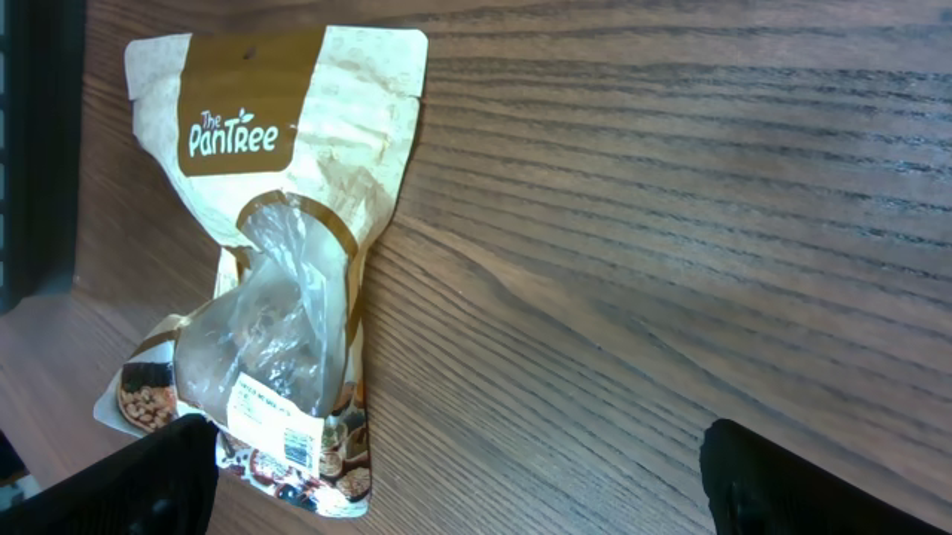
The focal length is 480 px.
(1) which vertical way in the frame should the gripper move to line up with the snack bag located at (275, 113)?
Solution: up
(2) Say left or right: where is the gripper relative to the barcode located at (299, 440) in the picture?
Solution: right
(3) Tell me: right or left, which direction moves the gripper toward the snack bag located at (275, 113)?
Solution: left
